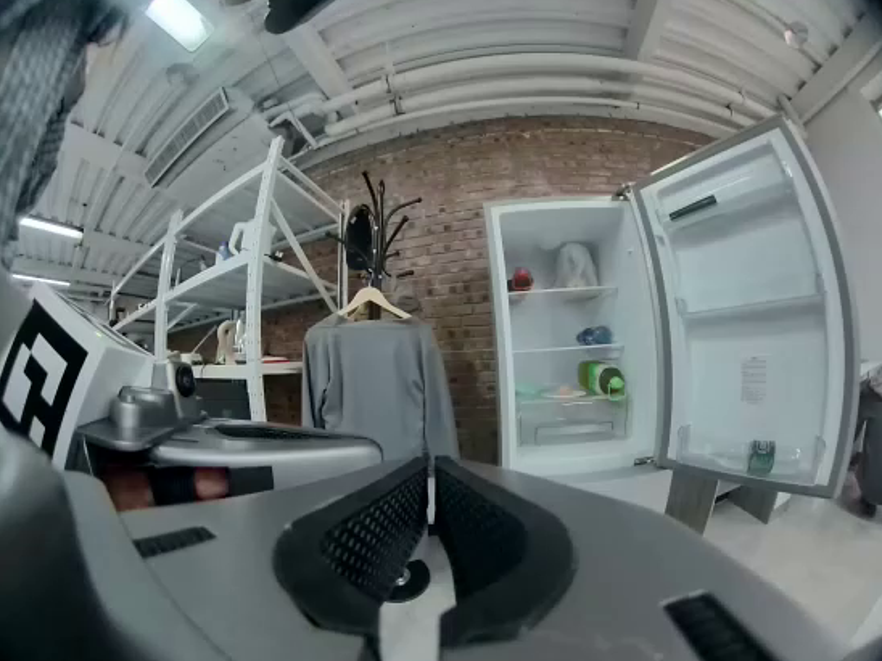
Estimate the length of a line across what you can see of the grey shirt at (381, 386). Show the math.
Physical size ~ 47.7 cm
Edge pixels: (303, 386), (446, 386)
Size in the image = 446 - 303 = 143 px
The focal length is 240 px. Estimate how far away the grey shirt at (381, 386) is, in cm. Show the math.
Depth = focal length * physical size / size in the image = 240 * 47.7 / 143 = 80.1 cm
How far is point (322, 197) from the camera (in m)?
1.139
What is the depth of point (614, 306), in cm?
74.3
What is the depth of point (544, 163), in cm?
112.2
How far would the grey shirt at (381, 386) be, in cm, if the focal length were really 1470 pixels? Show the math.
Depth = focal length * physical size / size in the image = 1470 * 47.7 / 143 = 490.3 cm
